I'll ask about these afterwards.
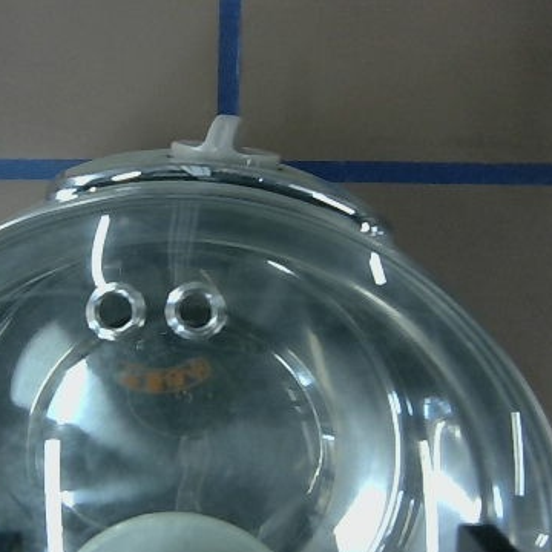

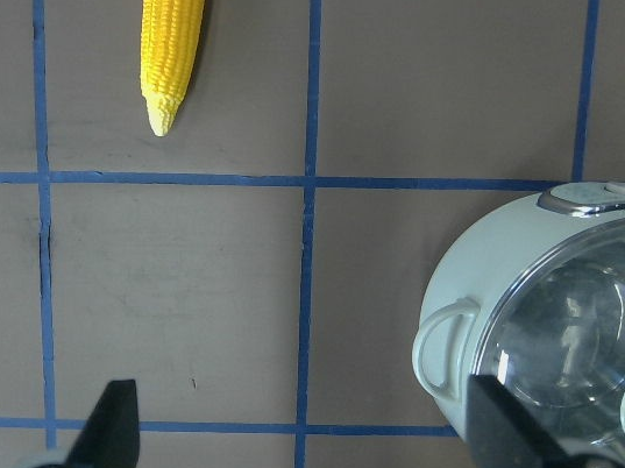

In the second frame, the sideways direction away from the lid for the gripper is left.
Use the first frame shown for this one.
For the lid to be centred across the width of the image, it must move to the right.
